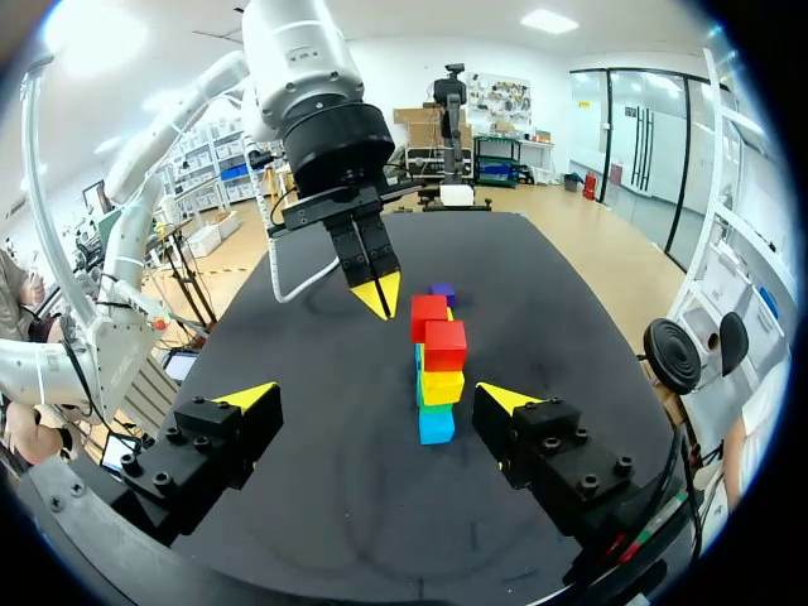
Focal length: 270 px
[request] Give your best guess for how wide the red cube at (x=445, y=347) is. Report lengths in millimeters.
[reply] 31 mm
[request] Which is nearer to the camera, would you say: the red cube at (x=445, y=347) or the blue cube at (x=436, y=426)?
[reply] The red cube
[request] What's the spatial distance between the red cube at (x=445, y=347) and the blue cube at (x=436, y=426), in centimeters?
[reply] 8.8 cm
